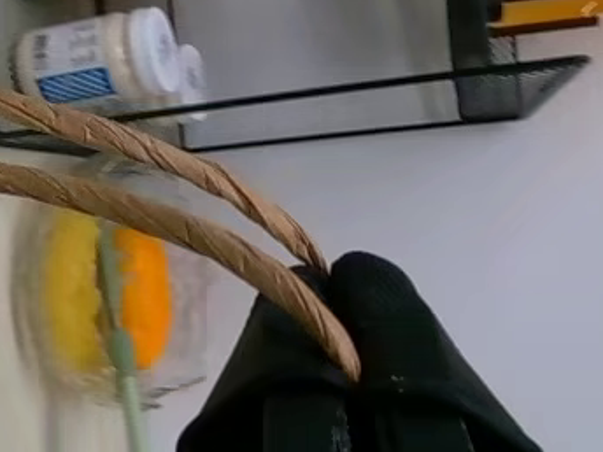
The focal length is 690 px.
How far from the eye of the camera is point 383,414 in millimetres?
64

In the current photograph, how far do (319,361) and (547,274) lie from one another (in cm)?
52.2

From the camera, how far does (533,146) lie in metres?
0.557

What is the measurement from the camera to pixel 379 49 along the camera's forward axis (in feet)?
1.892

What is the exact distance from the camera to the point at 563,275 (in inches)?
21.77

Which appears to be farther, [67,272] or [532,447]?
[67,272]

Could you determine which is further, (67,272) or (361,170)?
(361,170)

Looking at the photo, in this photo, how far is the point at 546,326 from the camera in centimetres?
55.3

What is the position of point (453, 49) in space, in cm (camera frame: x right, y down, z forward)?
(9.3, -10.8, 43.2)

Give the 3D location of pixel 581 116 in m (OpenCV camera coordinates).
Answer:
(0.218, -0.086, 0.555)

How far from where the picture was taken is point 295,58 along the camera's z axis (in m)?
0.585

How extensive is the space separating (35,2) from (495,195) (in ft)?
1.225

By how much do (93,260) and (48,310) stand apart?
0.142 ft

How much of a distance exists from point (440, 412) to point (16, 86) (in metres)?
0.438

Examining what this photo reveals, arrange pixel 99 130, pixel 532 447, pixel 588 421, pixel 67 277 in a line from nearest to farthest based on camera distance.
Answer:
pixel 532 447, pixel 99 130, pixel 67 277, pixel 588 421

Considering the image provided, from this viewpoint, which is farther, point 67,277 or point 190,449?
point 67,277

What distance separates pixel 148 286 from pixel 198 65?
17.0 centimetres

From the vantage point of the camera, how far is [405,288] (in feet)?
0.268

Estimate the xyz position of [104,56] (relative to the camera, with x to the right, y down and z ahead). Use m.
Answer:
(-0.124, -0.106, 0.425)

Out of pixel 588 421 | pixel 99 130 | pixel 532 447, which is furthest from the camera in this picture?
pixel 588 421

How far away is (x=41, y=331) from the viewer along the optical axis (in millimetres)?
430

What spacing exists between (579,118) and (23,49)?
0.416 meters

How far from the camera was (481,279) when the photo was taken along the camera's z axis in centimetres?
56.0
